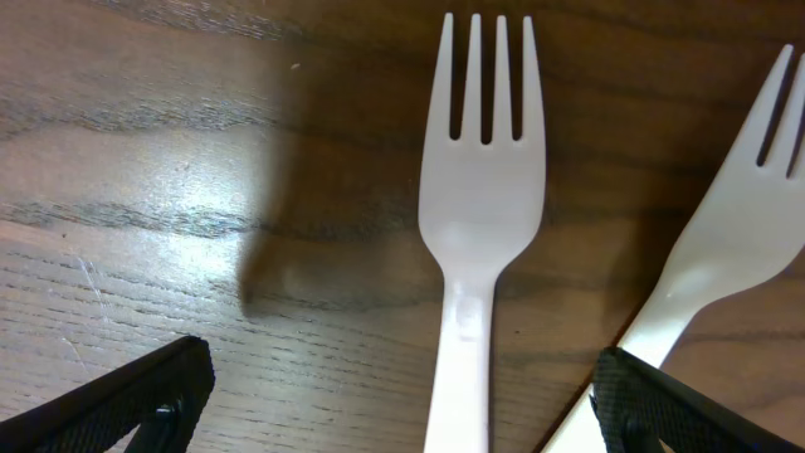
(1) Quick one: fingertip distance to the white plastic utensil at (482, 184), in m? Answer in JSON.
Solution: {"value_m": 0.048}
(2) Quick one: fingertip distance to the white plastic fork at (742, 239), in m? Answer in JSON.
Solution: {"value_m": 0.081}
